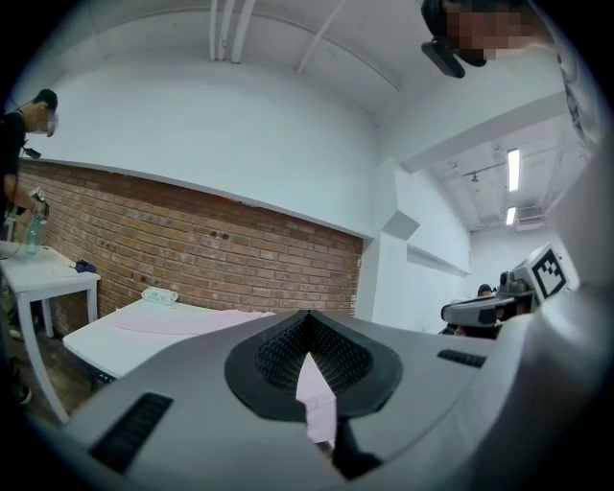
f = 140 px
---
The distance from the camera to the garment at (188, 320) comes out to 0.49 m.
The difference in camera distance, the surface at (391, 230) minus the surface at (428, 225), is -0.51 m.
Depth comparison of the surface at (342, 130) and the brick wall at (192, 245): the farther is the surface at (342, 130).
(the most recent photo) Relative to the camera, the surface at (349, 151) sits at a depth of 1.14 m.
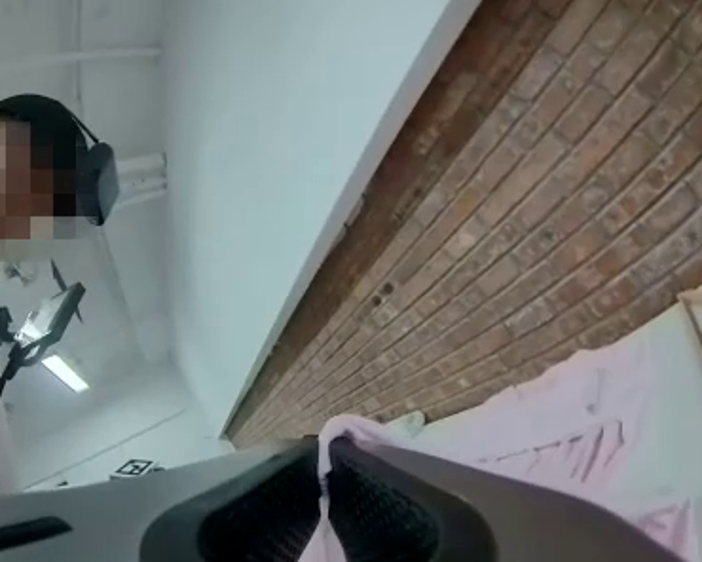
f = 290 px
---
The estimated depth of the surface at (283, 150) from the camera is 0.80 m.
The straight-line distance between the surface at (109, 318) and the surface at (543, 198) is 4.03 m.
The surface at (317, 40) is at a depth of 0.59 m.
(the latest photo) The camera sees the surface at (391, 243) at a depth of 0.82 m.
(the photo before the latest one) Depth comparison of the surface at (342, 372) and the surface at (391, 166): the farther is the surface at (391, 166).
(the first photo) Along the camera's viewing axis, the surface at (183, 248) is 0.68 m out.
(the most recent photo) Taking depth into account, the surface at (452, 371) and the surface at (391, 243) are 0.41 m apart.
